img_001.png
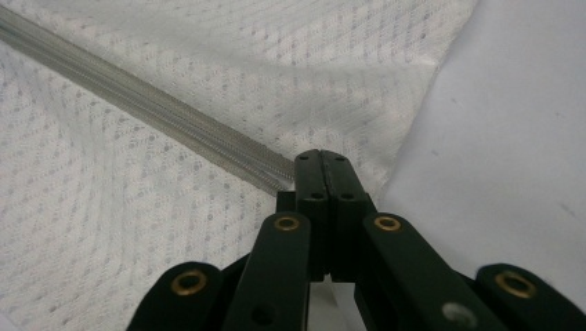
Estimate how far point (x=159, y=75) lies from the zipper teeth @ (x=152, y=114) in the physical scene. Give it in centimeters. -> Approx. 1.8 cm.
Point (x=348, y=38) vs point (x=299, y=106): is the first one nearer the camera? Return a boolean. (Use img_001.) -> False
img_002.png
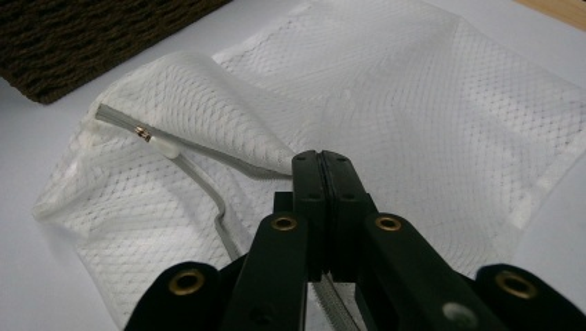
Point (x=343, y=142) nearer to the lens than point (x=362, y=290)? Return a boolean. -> False
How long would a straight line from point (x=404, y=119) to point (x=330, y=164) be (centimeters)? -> Approx. 15.2 cm.
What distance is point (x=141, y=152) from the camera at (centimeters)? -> Approx. 21.5 cm.
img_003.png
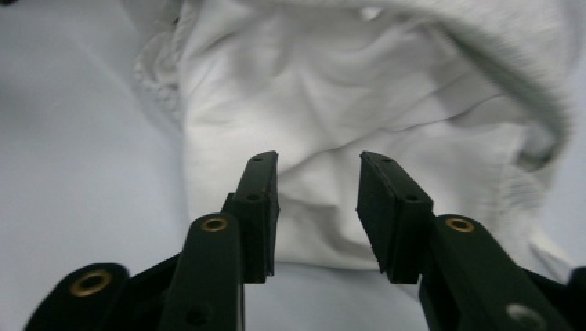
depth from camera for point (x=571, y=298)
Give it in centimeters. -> Approx. 5.5 cm.
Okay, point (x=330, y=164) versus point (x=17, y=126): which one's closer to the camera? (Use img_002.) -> Point (x=330, y=164).
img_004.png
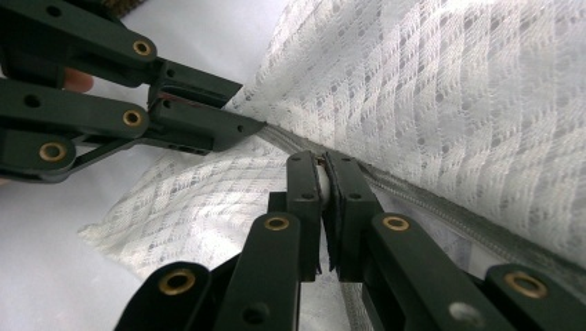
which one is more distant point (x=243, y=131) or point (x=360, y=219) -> Point (x=243, y=131).
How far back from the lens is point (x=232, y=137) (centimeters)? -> Approx. 9.9 cm.
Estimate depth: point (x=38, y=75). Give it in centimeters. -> Approx. 10.4 cm.
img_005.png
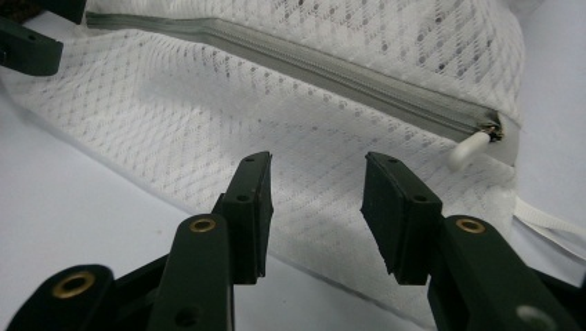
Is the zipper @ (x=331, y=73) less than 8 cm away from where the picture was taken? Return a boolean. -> False
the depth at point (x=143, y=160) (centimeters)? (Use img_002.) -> Approx. 21.4 cm.
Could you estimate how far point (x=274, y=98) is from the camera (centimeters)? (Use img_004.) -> Approx. 10.2 cm.
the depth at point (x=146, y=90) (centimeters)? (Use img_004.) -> Approx. 14.9 cm.
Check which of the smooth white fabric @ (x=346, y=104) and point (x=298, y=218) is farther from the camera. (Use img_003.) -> The smooth white fabric @ (x=346, y=104).
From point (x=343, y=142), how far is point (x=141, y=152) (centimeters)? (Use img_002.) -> Approx. 14.7 cm.
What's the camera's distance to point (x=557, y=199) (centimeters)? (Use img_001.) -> Approx. 10.7 cm.
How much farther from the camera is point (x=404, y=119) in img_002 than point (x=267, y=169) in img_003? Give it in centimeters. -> 15.0 cm.
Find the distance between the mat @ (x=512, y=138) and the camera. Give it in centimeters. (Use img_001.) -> Approx. 11.7 cm.
